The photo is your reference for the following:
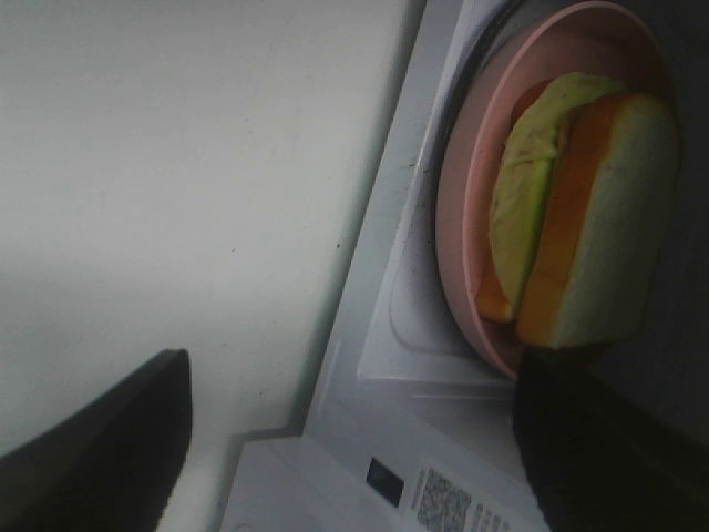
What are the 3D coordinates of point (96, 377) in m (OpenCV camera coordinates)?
(-0.113, 0.058, 0.245)

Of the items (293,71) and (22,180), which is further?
(293,71)

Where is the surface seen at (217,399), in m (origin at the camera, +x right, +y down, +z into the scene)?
(-0.069, 0.079, 0.282)

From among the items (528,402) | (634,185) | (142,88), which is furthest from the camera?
(634,185)

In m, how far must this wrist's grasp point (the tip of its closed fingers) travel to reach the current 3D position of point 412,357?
0.18

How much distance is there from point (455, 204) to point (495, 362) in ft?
0.29

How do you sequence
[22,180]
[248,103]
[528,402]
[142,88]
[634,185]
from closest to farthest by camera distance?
1. [528,402]
2. [22,180]
3. [142,88]
4. [248,103]
5. [634,185]

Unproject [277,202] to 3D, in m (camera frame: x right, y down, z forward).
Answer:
(-0.039, -0.022, 0.283)

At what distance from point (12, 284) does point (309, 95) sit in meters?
0.16

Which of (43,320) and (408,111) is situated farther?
(408,111)

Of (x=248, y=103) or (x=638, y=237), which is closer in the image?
(x=248, y=103)

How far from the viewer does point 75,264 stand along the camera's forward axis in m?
0.23

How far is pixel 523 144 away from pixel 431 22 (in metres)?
0.08

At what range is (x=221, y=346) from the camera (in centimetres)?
27.8

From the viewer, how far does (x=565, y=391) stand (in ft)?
0.32

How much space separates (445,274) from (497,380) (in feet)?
0.38

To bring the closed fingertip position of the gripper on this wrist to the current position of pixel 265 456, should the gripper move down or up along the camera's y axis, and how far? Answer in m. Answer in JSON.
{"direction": "down", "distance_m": 0.071}

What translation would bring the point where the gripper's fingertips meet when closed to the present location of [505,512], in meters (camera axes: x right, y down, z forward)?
(0.046, 0.050, 0.049)

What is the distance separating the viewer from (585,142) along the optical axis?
0.884 ft

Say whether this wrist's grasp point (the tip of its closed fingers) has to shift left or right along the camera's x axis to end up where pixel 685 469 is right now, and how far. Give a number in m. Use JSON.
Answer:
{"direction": "right", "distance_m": 0.043}

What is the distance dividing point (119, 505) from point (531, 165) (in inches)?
9.54

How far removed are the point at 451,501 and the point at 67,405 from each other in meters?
0.17

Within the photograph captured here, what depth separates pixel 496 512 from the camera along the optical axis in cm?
17.2

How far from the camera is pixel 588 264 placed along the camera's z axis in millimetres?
276

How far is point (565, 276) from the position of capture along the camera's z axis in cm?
27.1

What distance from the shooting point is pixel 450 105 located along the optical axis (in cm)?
27.5

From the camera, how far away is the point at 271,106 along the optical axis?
27.2 cm
